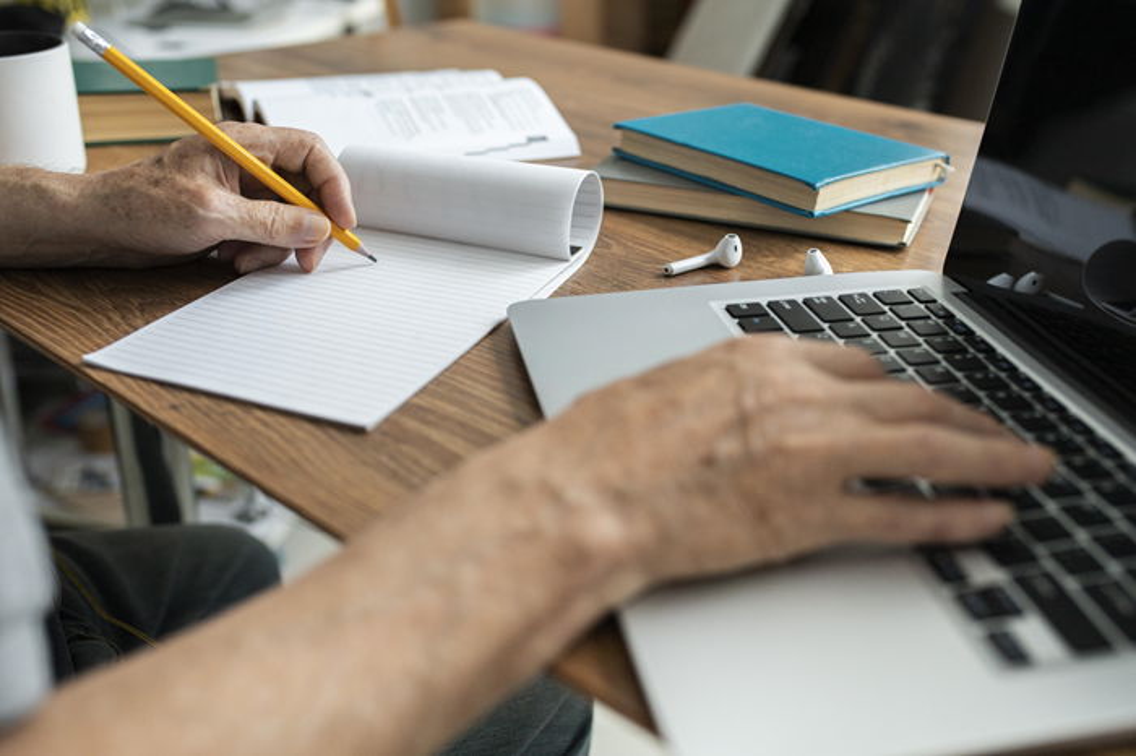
Find the depth of the teal hardcover book located at (781,158). (in inches)
Answer: Roughly 28 in
Find the depth of the laptop keyboard. (in inches)
Answer: Roughly 18 in
